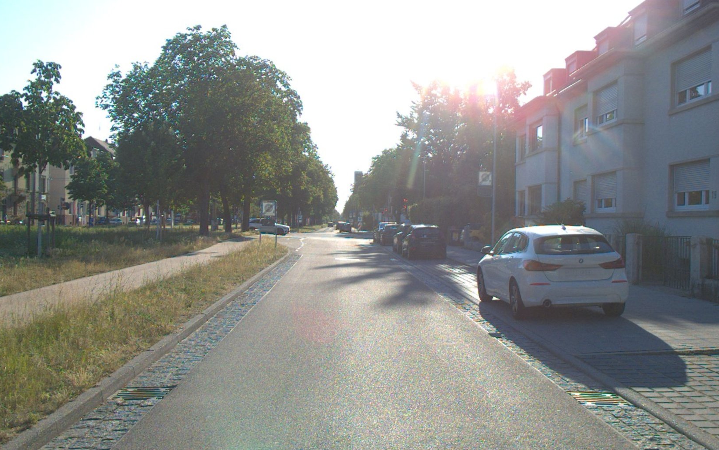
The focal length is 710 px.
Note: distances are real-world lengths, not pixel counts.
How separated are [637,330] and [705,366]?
2026mm

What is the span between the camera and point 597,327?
34.0 ft

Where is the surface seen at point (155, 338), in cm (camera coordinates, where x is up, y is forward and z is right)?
(-131, 861, -247)

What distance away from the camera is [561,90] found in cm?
3207

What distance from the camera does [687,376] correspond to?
7.28 metres

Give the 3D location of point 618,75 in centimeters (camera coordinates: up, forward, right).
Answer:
(493, 2455, 898)

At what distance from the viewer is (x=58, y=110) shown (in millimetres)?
19258

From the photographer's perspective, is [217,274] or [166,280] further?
[217,274]

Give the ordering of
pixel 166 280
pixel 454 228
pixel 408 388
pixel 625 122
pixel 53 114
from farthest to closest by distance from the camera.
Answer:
pixel 454 228
pixel 625 122
pixel 53 114
pixel 166 280
pixel 408 388

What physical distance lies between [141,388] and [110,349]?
1.27 metres

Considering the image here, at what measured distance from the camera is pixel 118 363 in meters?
7.15

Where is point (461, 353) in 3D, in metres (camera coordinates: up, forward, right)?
(-1.44, 8.37, 1.21)

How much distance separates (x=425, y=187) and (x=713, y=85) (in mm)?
45780

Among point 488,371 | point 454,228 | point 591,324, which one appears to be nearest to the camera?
point 488,371

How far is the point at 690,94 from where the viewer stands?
76.5 ft

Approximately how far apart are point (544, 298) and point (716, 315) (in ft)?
9.49

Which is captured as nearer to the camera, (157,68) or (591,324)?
(591,324)

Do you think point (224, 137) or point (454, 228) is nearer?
point (224, 137)

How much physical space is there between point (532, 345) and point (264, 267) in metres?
12.9

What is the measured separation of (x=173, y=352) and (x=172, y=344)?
54cm

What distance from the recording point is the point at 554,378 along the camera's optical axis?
720 cm

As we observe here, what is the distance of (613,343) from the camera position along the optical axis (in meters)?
9.03

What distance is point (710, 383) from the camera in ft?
22.7
